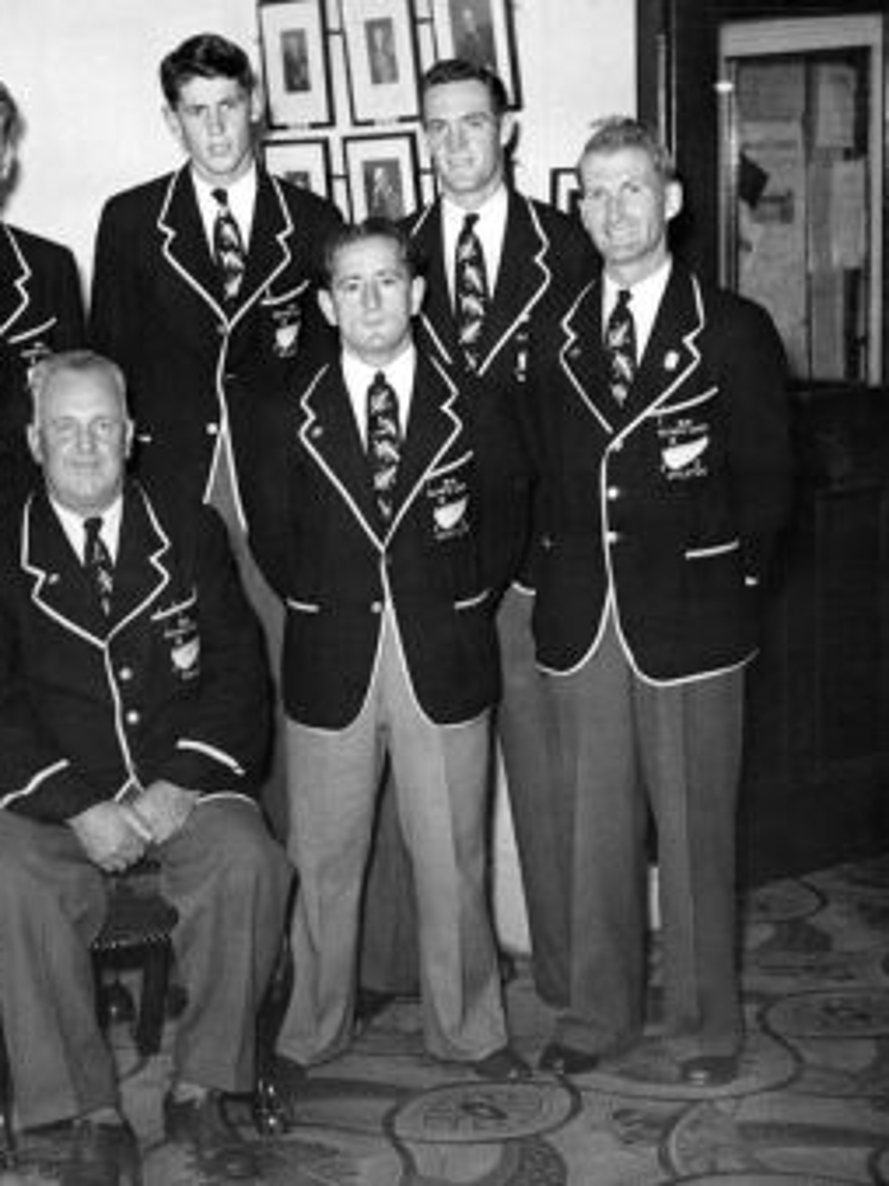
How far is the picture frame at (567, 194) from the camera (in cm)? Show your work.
Opposite edges: (570, 168), (570, 217)
True span: about 9.6 cm
Apparent span = 217 - 168 = 49 px
Focal length: about 2230 px
Distance = focal length * true span / apparent span = 2230 * 9.6 / 49 = 436.9 cm
